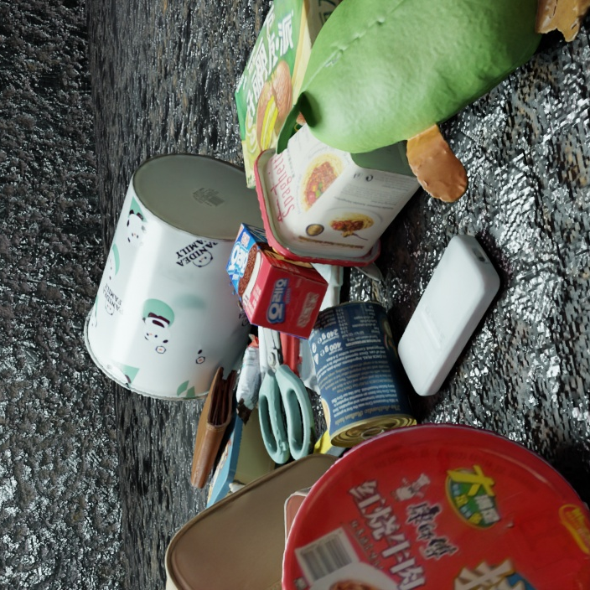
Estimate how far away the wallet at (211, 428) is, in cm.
96.0
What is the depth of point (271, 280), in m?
0.71
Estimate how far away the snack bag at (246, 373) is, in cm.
90.1
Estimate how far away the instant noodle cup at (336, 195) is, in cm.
65.7
